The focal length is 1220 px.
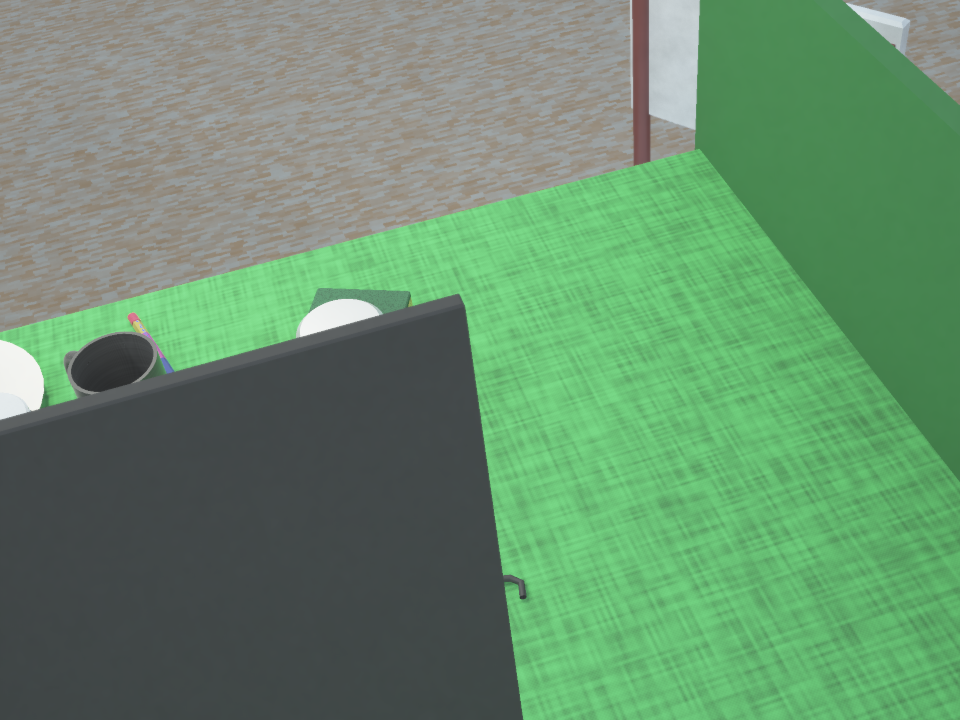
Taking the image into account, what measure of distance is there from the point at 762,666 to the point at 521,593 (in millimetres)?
181

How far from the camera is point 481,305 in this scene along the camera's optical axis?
115.2cm

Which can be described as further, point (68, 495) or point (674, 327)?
point (674, 327)

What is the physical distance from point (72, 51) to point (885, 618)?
124.50 inches

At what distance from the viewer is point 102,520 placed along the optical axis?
0.47 meters

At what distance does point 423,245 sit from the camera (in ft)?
4.02

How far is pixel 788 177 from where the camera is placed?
110.2 centimetres

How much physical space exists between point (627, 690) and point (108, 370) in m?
0.52

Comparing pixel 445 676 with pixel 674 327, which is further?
pixel 674 327

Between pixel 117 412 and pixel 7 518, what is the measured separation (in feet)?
0.21

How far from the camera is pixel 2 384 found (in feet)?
3.70

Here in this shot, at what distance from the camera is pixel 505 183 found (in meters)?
2.83

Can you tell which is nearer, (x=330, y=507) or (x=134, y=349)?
(x=330, y=507)

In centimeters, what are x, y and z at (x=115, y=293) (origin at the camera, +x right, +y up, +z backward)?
(-80.3, 14.6, -267.5)

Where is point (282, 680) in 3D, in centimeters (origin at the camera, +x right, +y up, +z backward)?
(-9.3, -15.1, -57.3)

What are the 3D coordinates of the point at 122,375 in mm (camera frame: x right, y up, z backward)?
(-310, -13, -1055)

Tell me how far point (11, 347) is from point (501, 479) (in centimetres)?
49.4

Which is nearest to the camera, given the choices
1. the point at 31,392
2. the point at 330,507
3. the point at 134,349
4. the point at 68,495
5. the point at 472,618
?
the point at 68,495

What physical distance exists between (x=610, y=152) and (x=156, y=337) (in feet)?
6.16

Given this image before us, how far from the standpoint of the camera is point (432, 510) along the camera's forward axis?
523 millimetres

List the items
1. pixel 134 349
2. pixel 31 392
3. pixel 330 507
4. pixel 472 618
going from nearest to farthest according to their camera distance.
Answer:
pixel 330 507 → pixel 472 618 → pixel 134 349 → pixel 31 392

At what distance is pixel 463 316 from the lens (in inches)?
17.85

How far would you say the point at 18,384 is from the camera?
111.8 cm
